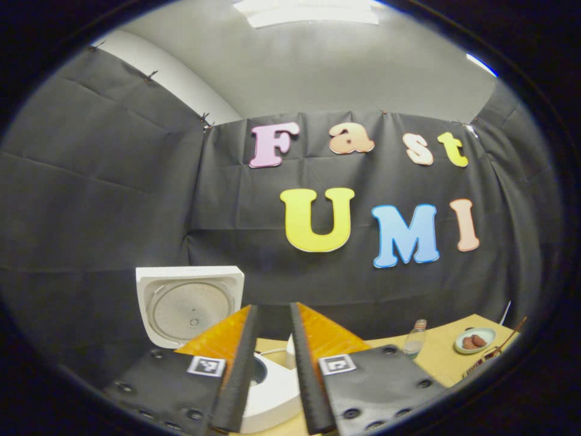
From point <206, 196>, how far is point <328, 97> in inches? Tell me briefly.
Looks like 92.3 inches.
What distance separates point <293, 293> from the camera in inches? Tell me briefly.
Depth: 32.2 inches.
Taking depth into account, what's the distance between point <231, 235> and point <293, 293> in inches? Tell me briefly.
Close to 17.4 inches.
Point <328, 97> or point <206, 196>: which one is nearer the camera? Answer in a sentence.
Point <206, 196> is nearer.
Nearer to camera: point <377, 265>, or point <231, 235>? Answer in a sentence.
Point <377, 265> is closer to the camera.
Depth of point <399, 269> from the viewer in inches? Tell me briefly.
Somewhere near 29.7 inches.
depth of point <157, 208>
Use inches. Answer in a sentence.
The depth is 31.6 inches.
How far is point <157, 208> from point <377, 265> in inches? Tell me briefly.
Estimated: 43.5 inches.
